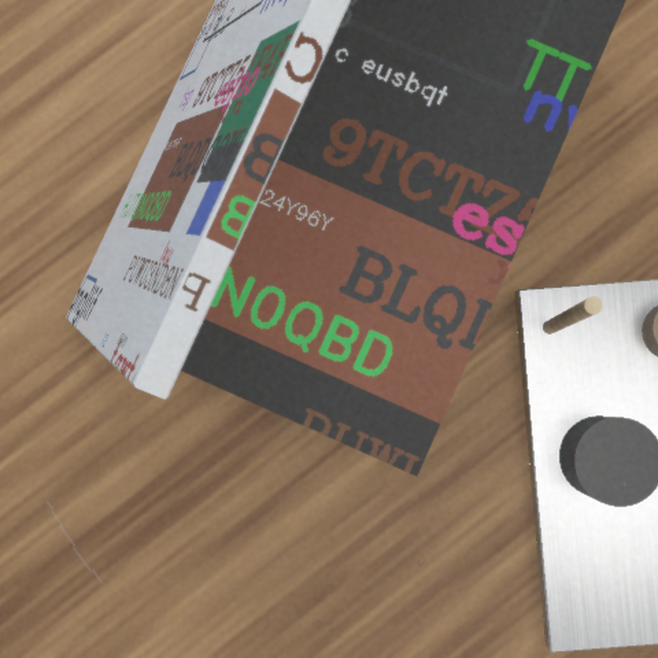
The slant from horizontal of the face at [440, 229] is 0 degrees.
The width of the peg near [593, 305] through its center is 0.4cm.
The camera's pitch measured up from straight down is 6 degrees.
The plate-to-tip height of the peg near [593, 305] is 6.3cm.
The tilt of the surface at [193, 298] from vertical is 62 degrees.
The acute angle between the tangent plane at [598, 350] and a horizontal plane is 0 degrees.
